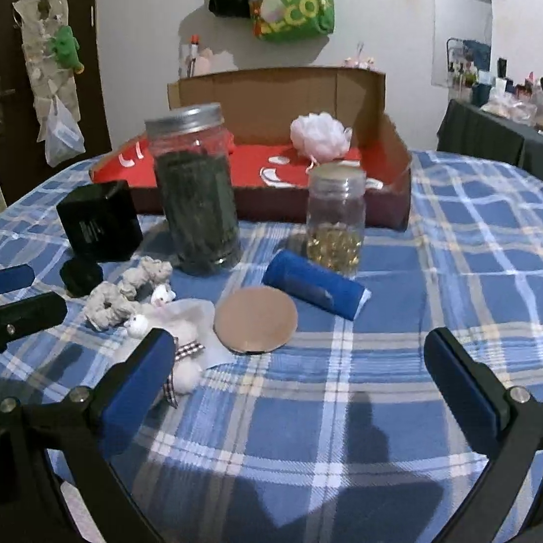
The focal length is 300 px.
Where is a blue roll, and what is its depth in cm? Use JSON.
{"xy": [293, 274], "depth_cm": 21.4}
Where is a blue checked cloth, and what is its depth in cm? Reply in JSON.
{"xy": [328, 437], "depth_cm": 12.8}
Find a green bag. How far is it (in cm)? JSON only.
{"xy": [296, 9], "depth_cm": 91.4}
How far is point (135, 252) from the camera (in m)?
0.262
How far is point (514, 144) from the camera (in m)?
0.648
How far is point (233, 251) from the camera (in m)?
0.240
